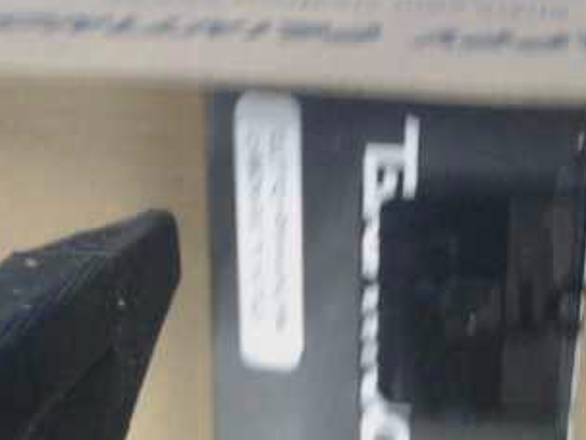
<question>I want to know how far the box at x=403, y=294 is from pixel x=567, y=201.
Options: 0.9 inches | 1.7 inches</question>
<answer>0.9 inches</answer>
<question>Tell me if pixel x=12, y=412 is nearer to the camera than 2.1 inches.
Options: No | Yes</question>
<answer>No</answer>
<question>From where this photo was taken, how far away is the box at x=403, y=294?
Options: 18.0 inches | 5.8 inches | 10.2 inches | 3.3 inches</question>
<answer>5.8 inches</answer>
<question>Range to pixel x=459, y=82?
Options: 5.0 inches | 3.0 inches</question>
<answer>5.0 inches</answer>
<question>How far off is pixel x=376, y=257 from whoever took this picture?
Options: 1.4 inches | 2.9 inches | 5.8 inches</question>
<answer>5.8 inches</answer>
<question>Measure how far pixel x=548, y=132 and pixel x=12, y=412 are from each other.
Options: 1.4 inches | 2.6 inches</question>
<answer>2.6 inches</answer>
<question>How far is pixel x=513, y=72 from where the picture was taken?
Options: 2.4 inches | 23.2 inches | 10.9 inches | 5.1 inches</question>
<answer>5.1 inches</answer>
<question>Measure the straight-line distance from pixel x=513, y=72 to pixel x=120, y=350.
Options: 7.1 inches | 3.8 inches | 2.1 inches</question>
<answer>2.1 inches</answer>
